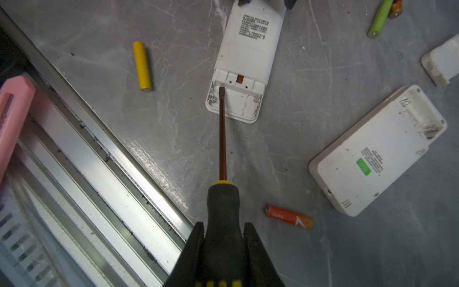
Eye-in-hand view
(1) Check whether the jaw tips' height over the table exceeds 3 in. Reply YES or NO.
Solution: NO
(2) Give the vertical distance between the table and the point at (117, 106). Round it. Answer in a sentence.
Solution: Its height is 0 in.
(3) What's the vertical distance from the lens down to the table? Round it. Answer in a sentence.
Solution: The camera is at 6 in.
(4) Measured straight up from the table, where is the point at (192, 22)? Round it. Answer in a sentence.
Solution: Its height is 0 in.
